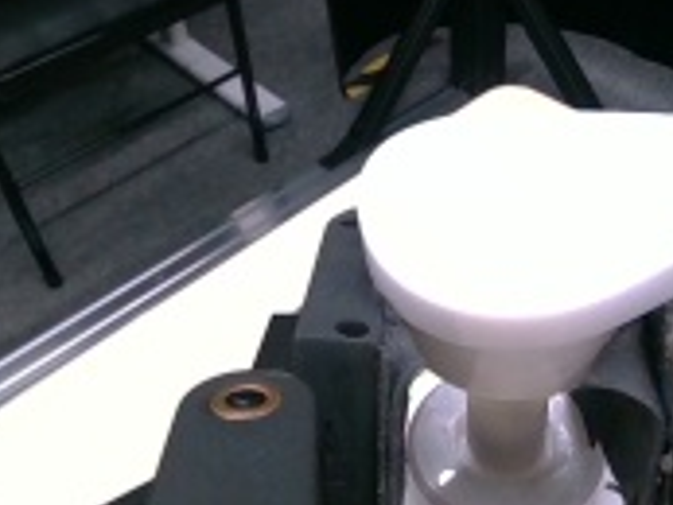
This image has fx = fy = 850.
Judge whether point (x=511, y=192) lies more than 0.1 feet away from the camera. True or false?
True
Judge whether point (x=106, y=25) lies more than 7 feet away from the camera. True or false?
False
Judge whether point (x=52, y=1) lies more than 1.8 feet away from the camera. True or false?
True
Judge whether point (x=394, y=176) lies more than 0.1 feet away from the camera. True or false?
True
Judge whether point (x=87, y=332) lies more than 2 feet away from the camera. True or false?
True
Judge whether point (x=344, y=40) lies more than 2 feet away from the camera. True or false?
True
